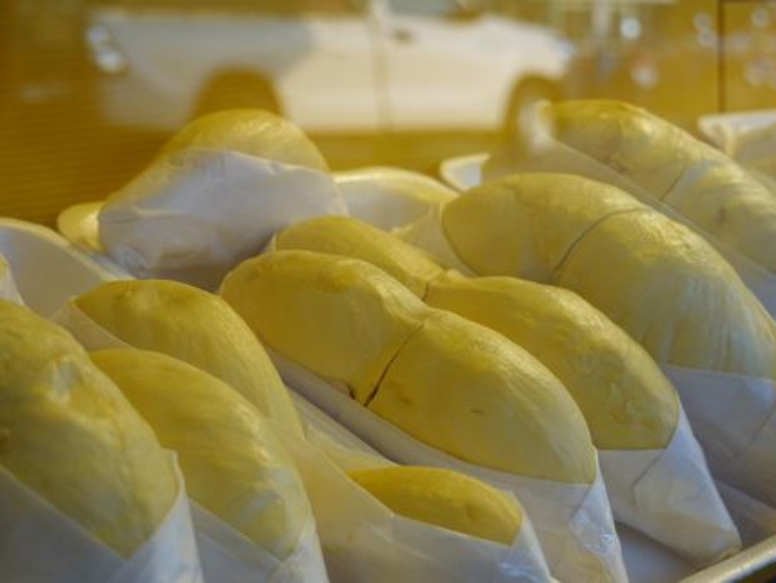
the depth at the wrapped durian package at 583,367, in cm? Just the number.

82

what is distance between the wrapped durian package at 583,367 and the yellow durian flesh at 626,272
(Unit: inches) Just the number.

3

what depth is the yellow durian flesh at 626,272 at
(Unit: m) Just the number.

0.87

